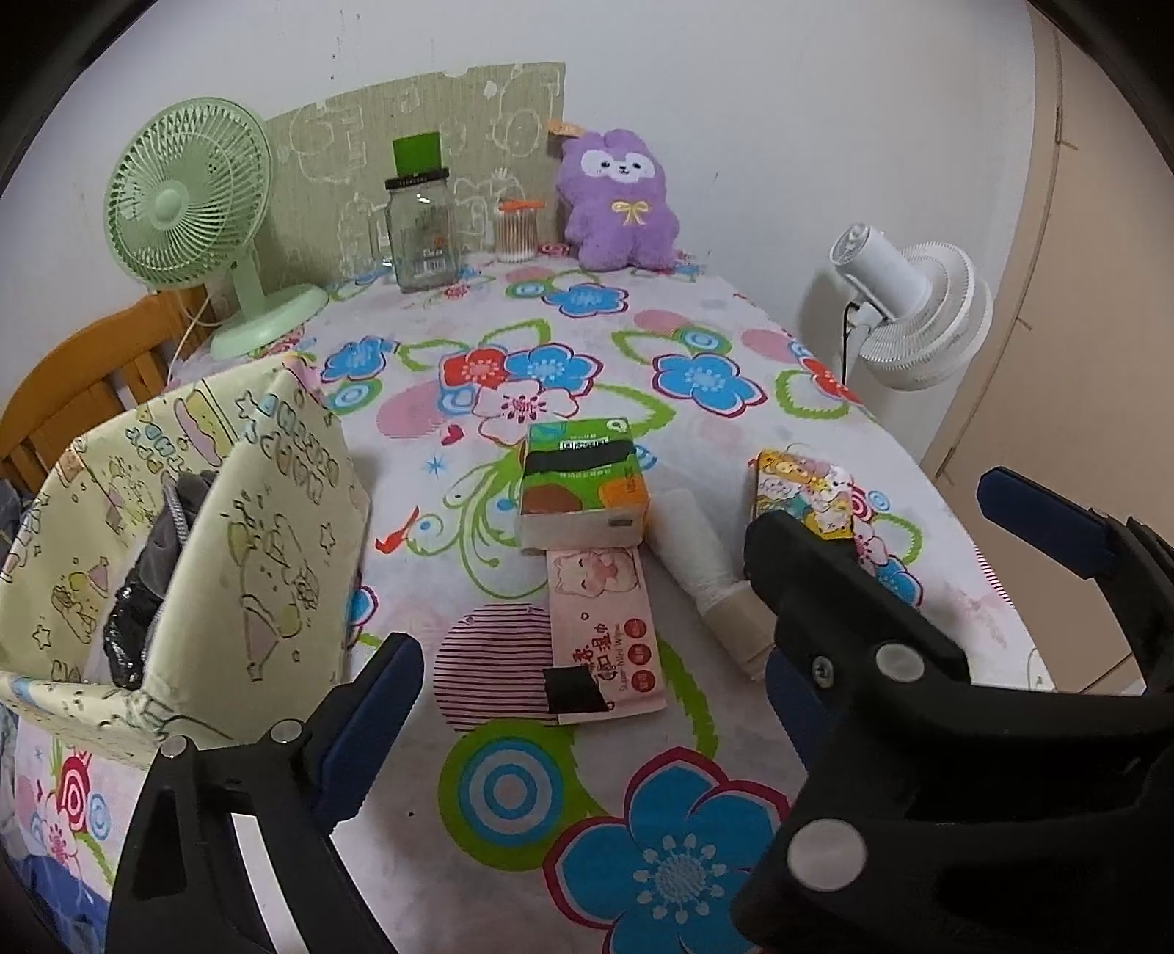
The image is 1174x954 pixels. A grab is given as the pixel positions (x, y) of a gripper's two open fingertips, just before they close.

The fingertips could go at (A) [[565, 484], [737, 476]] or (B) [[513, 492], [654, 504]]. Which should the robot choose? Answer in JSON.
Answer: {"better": "B", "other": "finger_hits_object"}

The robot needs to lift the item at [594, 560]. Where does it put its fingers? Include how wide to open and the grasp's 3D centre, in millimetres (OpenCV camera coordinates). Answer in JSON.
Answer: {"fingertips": [[498, 536], [660, 522]], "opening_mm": 74, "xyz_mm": [-5, 8, 203]}

